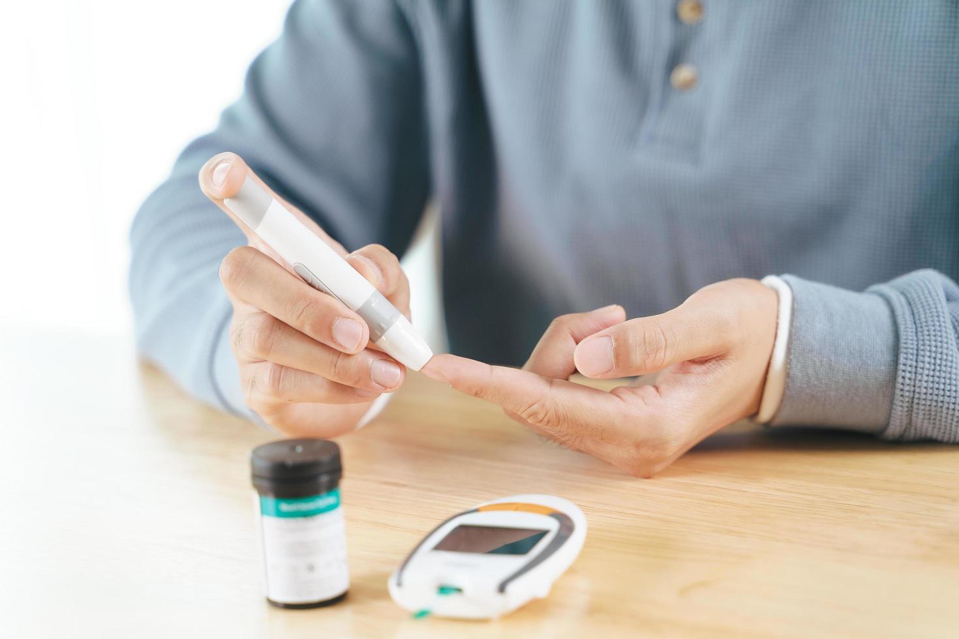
What's the z-distance of the black bottle cap at <296, 460> from the camera? No need to be exact.
43 cm
Say how far the test strip bottle at <300, 521> is from the white lancet device at <329, 273>. No need to be exact.
12 cm
From this vantage point, how far off is point <661, 160>? No need to be exact.
73 cm
What's the 3D distance point <830, 254> to the black bottle cap at <296, 460>? No need to be exact.
41 cm
If I'm looking through this camera, how far away is point <597, 360>? No need to be exact.
52 cm
Is the test strip bottle at <300, 521> less than 20 cm away from where the picture was taken?
no
Of the white lancet device at <329, 273> and point <830, 254>, which lies nearer to the camera?
the white lancet device at <329, 273>
Now find how far point <661, 160> is from point <785, 379>. No need to be exact.
20 cm
